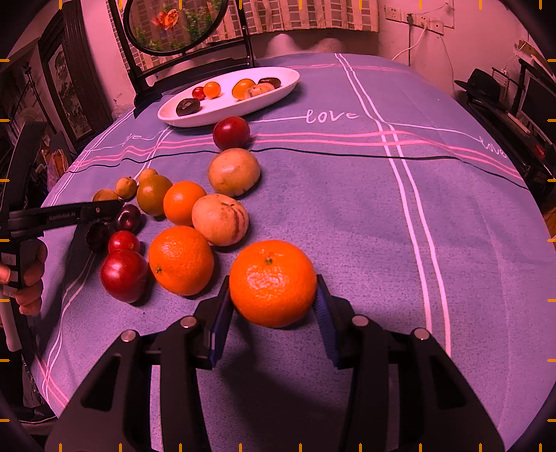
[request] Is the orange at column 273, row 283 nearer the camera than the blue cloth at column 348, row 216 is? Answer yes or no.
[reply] yes
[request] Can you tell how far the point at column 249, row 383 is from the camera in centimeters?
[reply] 9.5 centimetres
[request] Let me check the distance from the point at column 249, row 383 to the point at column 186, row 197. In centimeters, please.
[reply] 13.3 centimetres
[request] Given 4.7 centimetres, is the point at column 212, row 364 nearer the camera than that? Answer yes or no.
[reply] no
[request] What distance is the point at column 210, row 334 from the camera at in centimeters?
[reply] 7.1 centimetres
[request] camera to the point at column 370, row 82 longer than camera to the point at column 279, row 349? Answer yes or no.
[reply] yes
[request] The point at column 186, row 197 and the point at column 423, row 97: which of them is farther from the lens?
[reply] the point at column 423, row 97
